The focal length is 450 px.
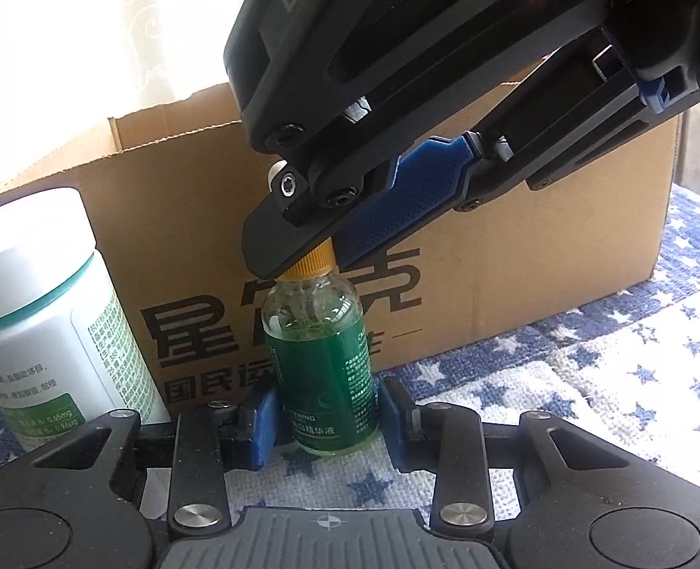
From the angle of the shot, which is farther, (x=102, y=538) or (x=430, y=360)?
(x=430, y=360)

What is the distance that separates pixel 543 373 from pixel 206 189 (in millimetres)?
176

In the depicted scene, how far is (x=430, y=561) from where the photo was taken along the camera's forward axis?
53 millimetres

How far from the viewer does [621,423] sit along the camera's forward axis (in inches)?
6.65

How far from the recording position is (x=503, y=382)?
207mm

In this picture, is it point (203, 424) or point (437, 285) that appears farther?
point (437, 285)

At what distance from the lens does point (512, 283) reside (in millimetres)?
225

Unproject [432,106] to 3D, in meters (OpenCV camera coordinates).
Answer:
(0.015, -0.032, 0.076)

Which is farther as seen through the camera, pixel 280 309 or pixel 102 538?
pixel 280 309

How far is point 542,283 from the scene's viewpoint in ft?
0.763

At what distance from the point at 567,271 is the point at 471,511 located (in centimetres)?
20.6

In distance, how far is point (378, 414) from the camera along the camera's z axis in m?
0.133

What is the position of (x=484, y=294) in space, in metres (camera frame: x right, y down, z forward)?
(0.068, 0.005, 0.222)

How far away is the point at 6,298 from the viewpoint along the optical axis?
8.3cm

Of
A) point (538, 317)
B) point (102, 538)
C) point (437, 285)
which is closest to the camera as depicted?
point (102, 538)

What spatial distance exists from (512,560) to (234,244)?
0.148 metres

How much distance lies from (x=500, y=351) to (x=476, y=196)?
4.87 inches

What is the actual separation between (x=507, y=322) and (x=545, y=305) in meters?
0.027

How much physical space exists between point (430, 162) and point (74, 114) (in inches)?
21.11

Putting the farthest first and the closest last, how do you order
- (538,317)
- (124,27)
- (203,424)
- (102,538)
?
(124,27)
(538,317)
(203,424)
(102,538)

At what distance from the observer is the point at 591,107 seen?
95 mm

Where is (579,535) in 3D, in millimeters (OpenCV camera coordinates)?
(35, 38, 53)

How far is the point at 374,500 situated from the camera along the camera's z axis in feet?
0.525
